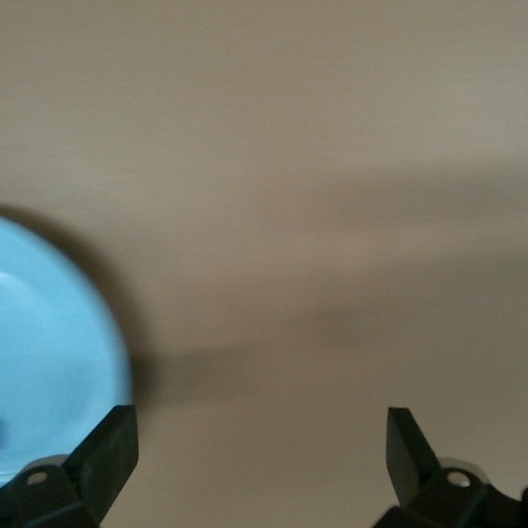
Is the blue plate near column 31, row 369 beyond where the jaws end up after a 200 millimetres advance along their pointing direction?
no
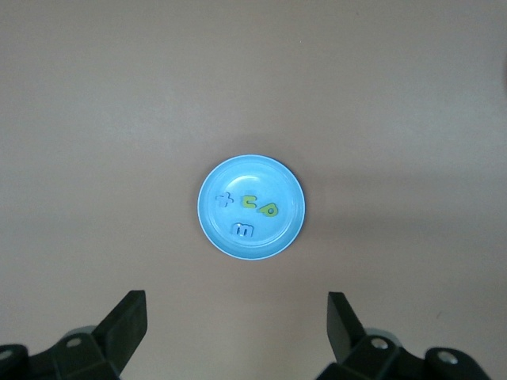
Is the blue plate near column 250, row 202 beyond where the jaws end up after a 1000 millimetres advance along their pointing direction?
no
